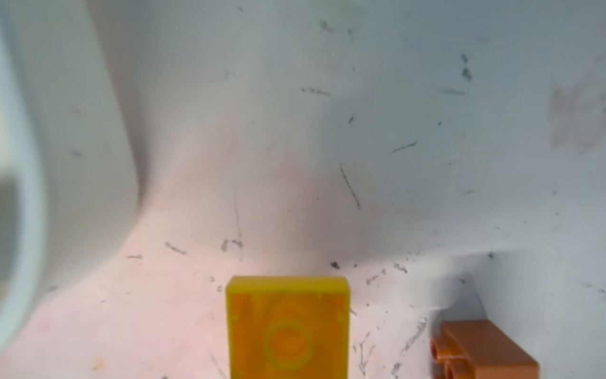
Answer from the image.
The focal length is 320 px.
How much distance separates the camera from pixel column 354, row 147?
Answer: 13.1 cm
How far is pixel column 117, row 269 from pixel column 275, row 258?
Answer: 7.3 cm
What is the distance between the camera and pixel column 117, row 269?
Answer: 13.7 cm
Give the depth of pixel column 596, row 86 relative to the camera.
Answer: 12.7 cm
